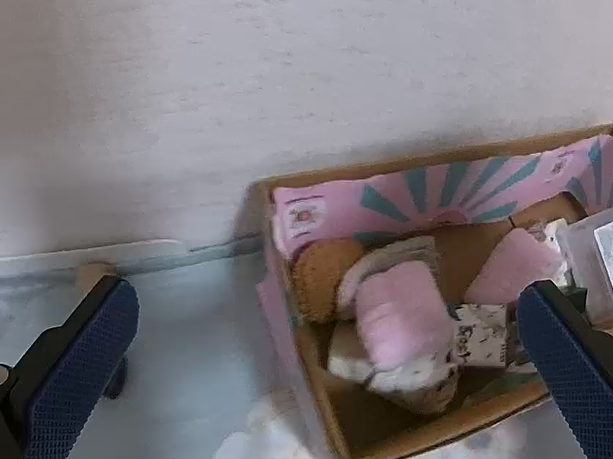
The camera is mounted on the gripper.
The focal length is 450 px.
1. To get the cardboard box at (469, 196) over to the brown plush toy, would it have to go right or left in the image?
left
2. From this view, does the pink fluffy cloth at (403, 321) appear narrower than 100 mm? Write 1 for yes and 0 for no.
1
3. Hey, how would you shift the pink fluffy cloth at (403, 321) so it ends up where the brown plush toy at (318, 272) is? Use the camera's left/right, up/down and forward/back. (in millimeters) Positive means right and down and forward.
-55, -24, 44
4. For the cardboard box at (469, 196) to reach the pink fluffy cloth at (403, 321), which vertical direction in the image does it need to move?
down
